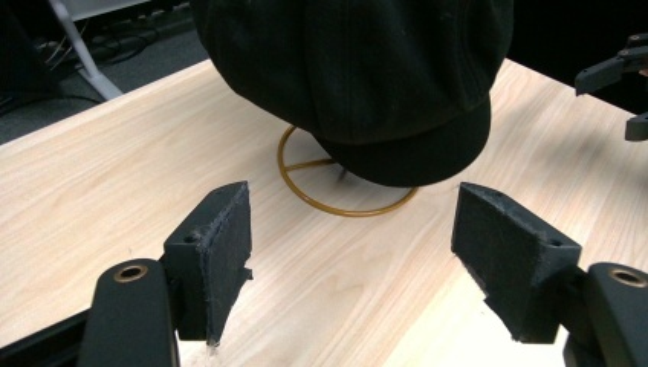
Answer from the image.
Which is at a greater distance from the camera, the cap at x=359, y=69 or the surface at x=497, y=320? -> The surface at x=497, y=320, by depth.
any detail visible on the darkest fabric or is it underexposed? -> The fabric is very dark, but some seams and folds are still faintly visible.
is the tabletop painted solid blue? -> No, the tabletop is a light wood grain.
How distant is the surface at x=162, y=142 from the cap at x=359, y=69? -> They're about 27.2 cm apart.
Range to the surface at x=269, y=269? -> The surface at x=269, y=269 sits about 28.0 cm away.
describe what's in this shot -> A black cap with a short brim sits on a stand with a round gold-coloured wire base on a light wood table, with dark gripper fingers on both sides in the foreground.
